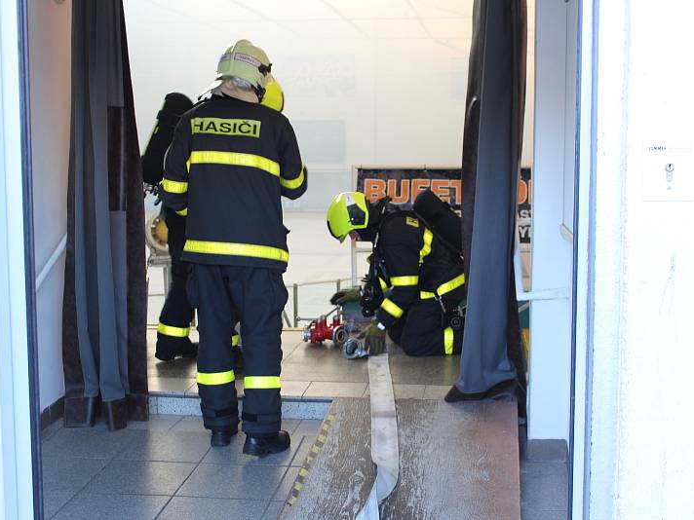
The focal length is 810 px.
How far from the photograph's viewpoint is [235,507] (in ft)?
12.1

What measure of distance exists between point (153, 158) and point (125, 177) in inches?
24.6

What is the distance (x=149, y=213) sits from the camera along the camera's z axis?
817 centimetres

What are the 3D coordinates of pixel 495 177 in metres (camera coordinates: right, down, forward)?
(0.74, -0.41, 4.07)

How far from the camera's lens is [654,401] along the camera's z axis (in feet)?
6.46

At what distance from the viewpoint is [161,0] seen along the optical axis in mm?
8214

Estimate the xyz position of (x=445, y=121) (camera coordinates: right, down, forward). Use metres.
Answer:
(0.99, -1.39, 8.10)

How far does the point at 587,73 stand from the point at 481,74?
7.75ft

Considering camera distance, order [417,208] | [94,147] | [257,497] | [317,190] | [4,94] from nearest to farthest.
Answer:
[4,94] < [257,497] < [94,147] < [417,208] < [317,190]

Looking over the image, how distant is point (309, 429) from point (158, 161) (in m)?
1.98

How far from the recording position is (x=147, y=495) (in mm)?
3810

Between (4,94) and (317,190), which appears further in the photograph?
(317,190)

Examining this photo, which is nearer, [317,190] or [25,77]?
[25,77]

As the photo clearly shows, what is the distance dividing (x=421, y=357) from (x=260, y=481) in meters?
1.93

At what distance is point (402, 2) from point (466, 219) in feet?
13.8

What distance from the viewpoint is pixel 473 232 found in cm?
416

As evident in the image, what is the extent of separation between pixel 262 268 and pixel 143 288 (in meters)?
1.07

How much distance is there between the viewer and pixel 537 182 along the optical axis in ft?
13.5

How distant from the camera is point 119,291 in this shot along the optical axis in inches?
184

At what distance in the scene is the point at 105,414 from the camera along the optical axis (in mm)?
4642

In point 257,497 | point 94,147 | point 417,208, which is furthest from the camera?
point 417,208

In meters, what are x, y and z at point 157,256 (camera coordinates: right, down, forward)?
(-1.53, -0.03, 6.58)

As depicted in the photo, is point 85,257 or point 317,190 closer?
point 85,257
